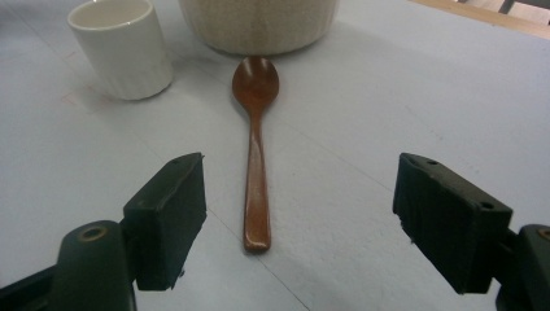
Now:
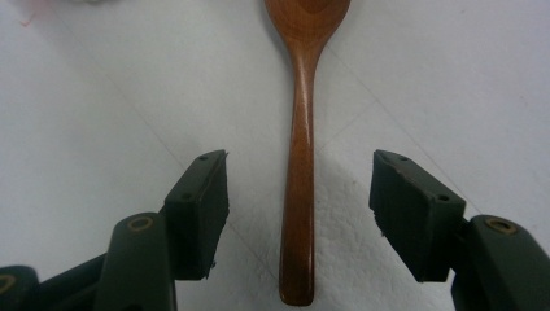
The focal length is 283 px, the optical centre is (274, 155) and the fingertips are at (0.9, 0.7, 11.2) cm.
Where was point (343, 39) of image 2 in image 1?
[277, 109]
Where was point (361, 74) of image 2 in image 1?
[290, 122]
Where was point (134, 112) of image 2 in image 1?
[148, 148]
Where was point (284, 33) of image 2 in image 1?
[243, 102]
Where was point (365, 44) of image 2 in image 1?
[290, 110]
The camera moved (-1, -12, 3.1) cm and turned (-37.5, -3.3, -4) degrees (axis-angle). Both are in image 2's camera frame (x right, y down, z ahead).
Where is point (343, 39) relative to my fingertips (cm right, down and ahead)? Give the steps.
Same point in image 1: (277, 109)
Lens distortion: small
With the camera's turn undone = (277, 109) rotated by (37.5, 3.3, 4) degrees = (312, -145)
Shift in y = -145 - 39 = -184 px
Pixels from centre = -145 - 155 = -300 px
Depth = (focal length * move down - pixels from centre * move ahead) / shift = (283 * (-12) - (-300) * 3.1) / (-184) = (-3396 - (-930)) / (-184) = -2466 / (-184) = 13.4 cm
Right of the camera = (x - centre x) * depth / focal length = (343 - 274) * 13.4 / 283 = 3.3 cm
Down from the camera = (y - centre y) * depth / focal length = (39 - 155) * 13.4 / 283 = -5.5 cm
From the fingertips = (right, down, depth) - fingertips = (3.3, -5.5, 13.4) - (0.9, 0.7, 11.2) = (2.4, -6.2, 2.2) cm
Would closing now pinch that exact spot? no
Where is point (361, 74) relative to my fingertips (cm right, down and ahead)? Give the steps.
Same point in image 1: (290, 122)
Lens distortion: small
With the camera's turn undone = (290, 122) rotated by (37.5, 3.3, 4) degrees = (328, -118)
Shift in y = -118 - 74 = -192 px
Pixels from centre = -118 - 155 = -273 px
Depth = (focal length * move down - pixels from centre * move ahead) / shift = (283 * (-12) - (-273) * 3.1) / (-192) = (-3396 - (-846.3)) / (-192) = -2549.7 / (-192) = 13.3 cm
Right of the camera = (x - centre x) * depth / focal length = (361 - 274) * 13.3 / 283 = 4.1 cm
Down from the camera = (y - centre y) * depth / focal length = (74 - 155) * 13.3 / 283 = -3.8 cm
From the fingertips = (right, down, depth) - fingertips = (4.1, -3.8, 13.3) - (0.9, 0.7, 11.2) = (3.2, -4.5, 2.1) cm
Would closing now pinch that exact spot? no
